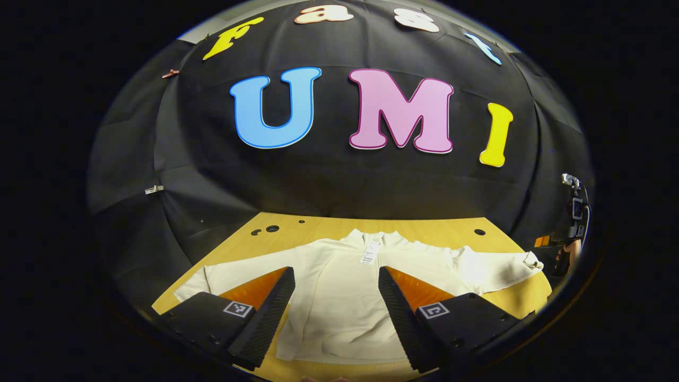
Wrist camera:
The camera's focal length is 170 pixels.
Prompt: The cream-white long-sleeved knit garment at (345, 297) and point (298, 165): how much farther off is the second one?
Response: Roughly 25.7 centimeters

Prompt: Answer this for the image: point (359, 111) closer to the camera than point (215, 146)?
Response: Yes

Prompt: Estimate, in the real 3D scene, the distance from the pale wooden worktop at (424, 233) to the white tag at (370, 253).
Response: Roughly 24.3 centimeters

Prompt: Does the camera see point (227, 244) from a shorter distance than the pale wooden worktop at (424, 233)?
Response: Yes

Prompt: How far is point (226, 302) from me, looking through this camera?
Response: Roughly 6.4 centimeters

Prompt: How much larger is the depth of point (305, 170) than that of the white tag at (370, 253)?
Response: Roughly 10.9 centimeters

